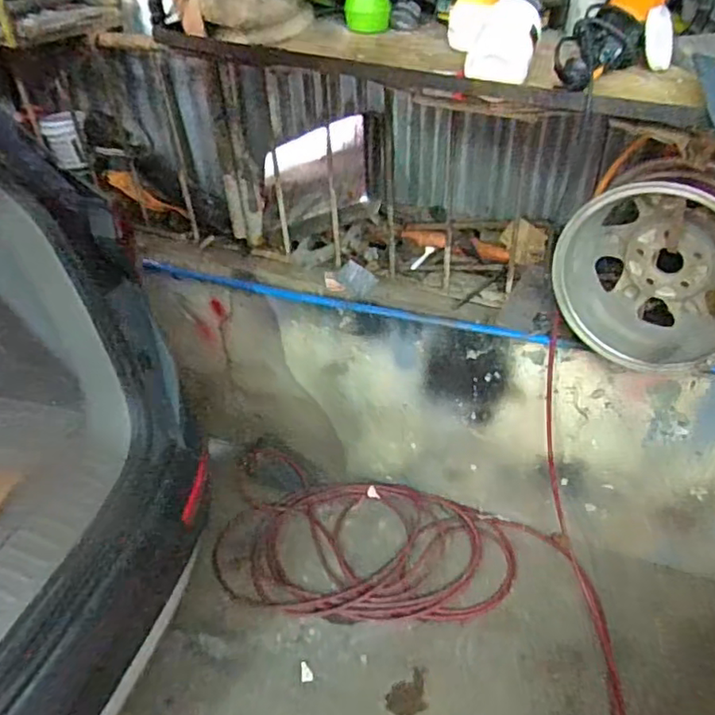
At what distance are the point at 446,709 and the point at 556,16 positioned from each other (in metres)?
1.624

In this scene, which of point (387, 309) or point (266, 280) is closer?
point (387, 309)

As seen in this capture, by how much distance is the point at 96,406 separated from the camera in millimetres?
1279

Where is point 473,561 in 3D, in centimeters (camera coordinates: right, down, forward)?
(35.5, 61.8, 178.0)

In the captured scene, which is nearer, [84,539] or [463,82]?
[463,82]

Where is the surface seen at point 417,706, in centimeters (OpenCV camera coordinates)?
(15.3, 88.2, 148.9)

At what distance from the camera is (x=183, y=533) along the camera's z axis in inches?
50.99

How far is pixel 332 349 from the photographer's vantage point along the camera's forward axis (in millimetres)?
1732

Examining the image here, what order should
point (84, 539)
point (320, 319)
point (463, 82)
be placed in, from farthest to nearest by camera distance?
point (320, 319), point (84, 539), point (463, 82)

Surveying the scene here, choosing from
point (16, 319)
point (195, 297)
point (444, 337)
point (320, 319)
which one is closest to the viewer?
point (16, 319)

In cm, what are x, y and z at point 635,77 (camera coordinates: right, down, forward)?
(45.9, -46.1, 96.3)

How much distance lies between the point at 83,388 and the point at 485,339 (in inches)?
35.81

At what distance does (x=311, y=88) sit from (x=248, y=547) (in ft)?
4.389

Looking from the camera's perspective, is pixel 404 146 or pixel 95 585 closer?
pixel 95 585

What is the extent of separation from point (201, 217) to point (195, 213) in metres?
0.020

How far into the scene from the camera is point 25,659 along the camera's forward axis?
990 millimetres

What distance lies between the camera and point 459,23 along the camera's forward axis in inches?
42.40

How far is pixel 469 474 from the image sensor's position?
179.2cm

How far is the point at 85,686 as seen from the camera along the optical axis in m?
1.089

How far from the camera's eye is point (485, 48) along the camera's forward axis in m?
1.023

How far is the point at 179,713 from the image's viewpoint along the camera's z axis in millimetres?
1506

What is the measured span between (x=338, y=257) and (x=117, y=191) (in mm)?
745

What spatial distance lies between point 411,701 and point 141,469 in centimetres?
89.4
